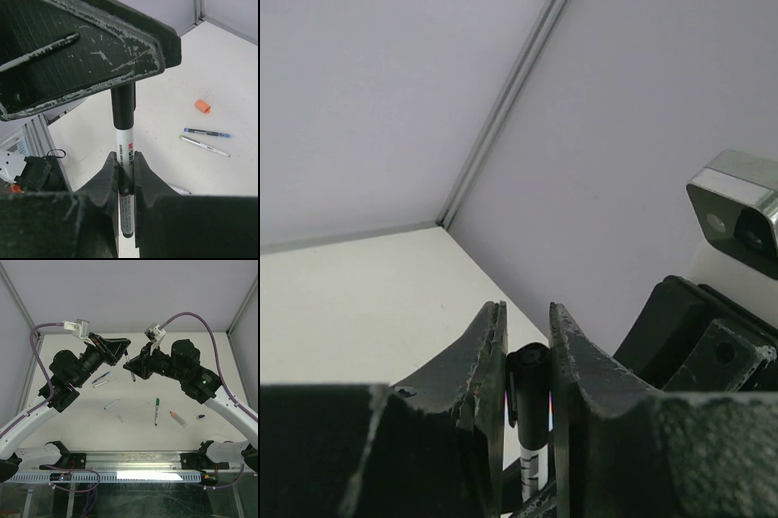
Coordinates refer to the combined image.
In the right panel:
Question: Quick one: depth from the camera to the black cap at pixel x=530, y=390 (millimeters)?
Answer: The distance between the lens and the black cap at pixel x=530, y=390 is 134 mm.

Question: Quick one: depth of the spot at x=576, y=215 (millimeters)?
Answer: The distance between the lens and the spot at x=576, y=215 is 833 mm.

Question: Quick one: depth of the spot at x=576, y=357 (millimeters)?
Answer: The distance between the lens and the spot at x=576, y=357 is 95 mm.

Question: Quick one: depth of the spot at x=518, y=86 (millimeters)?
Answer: The distance between the lens and the spot at x=518, y=86 is 854 mm.

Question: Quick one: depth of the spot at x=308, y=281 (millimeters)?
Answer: The distance between the lens and the spot at x=308, y=281 is 684 mm.

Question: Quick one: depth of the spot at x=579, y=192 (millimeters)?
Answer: The distance between the lens and the spot at x=579, y=192 is 822 mm.

